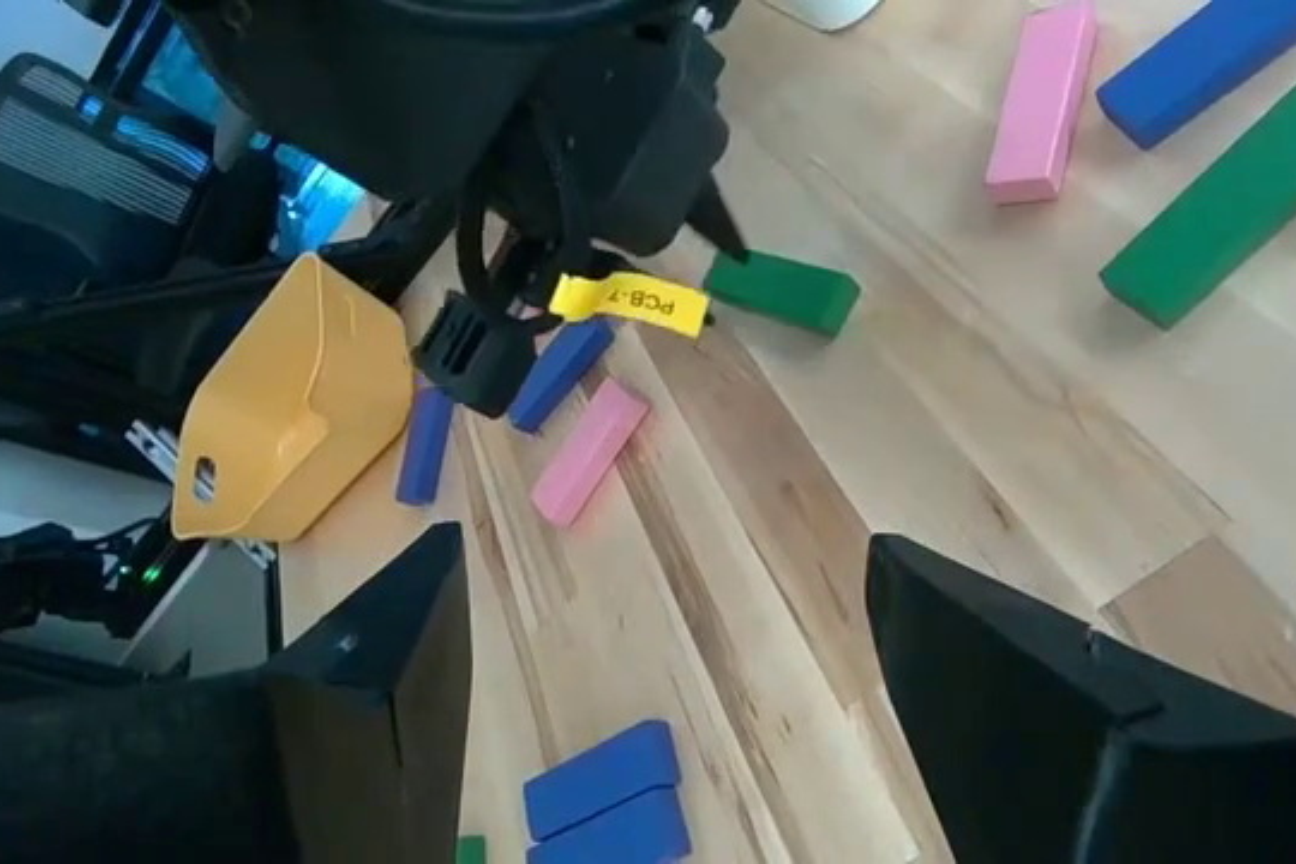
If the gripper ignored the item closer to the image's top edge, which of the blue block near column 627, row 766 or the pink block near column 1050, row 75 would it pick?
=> The blue block
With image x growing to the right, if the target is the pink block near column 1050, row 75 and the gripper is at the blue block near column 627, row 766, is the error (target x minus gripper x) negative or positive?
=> Positive
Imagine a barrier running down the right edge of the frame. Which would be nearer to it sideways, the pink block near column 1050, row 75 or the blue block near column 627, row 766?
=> The pink block
